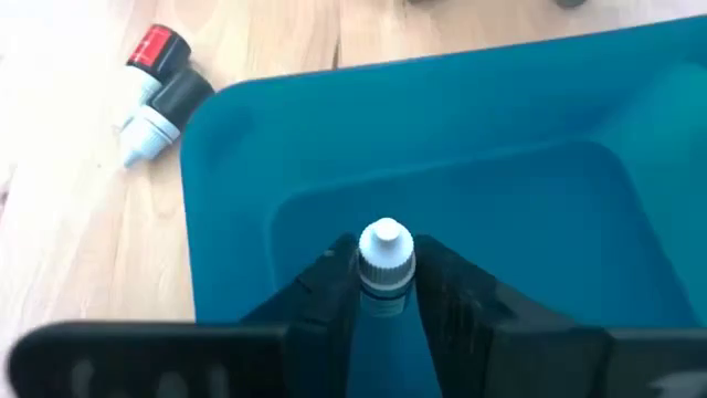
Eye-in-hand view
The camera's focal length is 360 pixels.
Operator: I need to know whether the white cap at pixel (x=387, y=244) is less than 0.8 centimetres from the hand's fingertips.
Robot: No
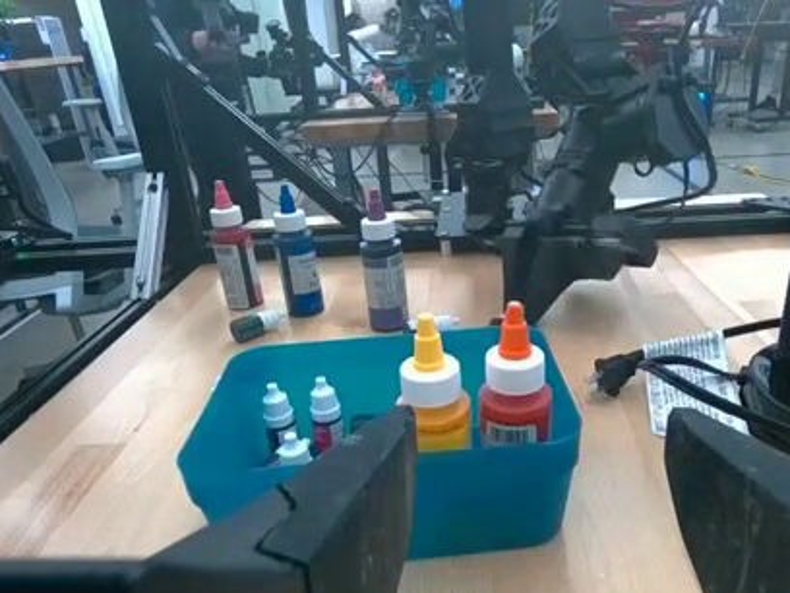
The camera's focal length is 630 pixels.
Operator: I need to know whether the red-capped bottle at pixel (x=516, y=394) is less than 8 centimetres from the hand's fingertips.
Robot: No
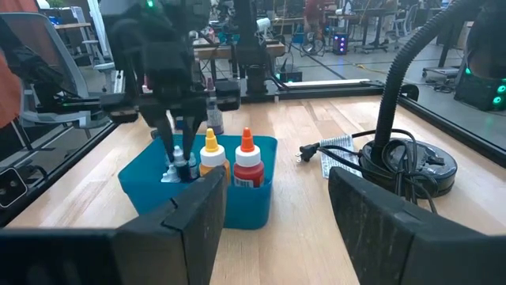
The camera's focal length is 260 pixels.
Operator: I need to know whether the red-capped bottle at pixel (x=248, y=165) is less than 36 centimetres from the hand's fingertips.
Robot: Yes
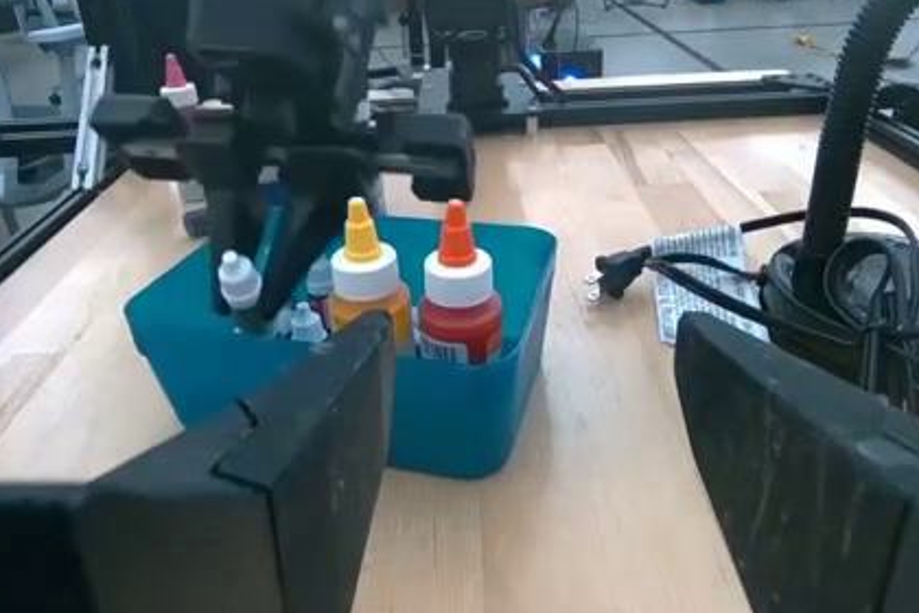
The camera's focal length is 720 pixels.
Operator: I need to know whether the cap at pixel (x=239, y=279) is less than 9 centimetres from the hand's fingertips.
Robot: No
